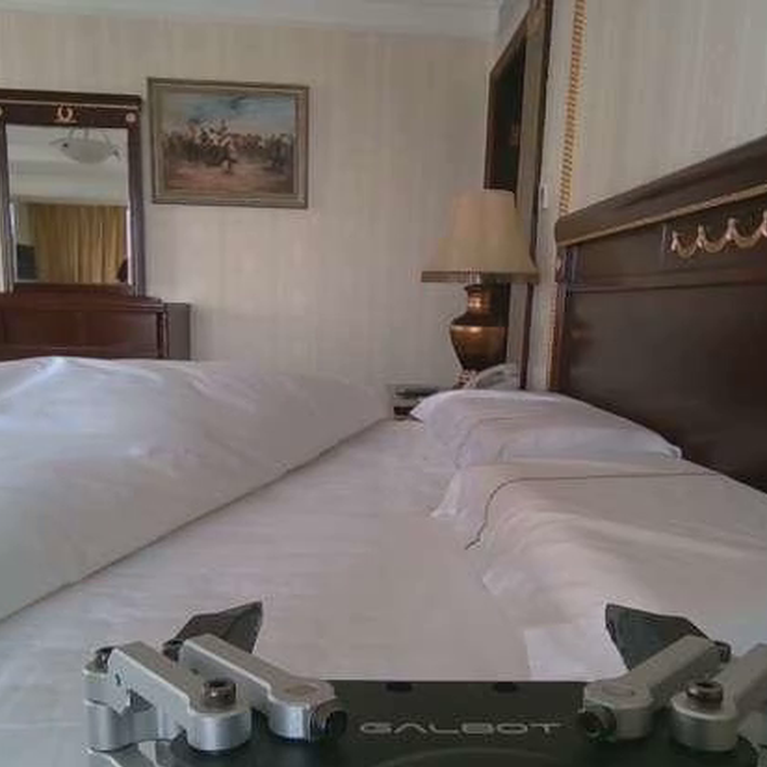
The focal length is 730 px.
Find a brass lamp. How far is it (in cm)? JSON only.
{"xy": [480, 251], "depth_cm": 257.5}
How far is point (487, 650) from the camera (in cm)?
72.5
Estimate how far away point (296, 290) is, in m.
3.950
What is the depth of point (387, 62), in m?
3.750
